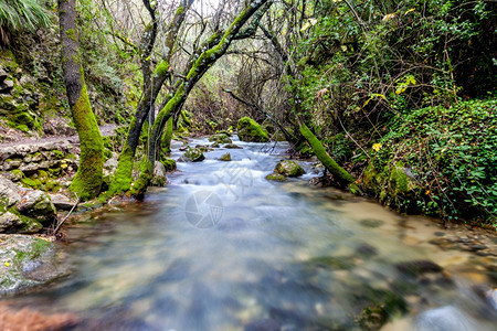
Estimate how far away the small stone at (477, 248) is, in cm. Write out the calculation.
Endpoints: (469, 248), (487, 246)
Actual size ≈ 21.6 cm
Apparent size = √((487 − 469)² + (248 − 246)²) = 18 px
Focal length ≈ 230 px
Distance = focal length × actual size ÷ apparent size = 230 × 21.6 ÷ 18 = 276.0 cm
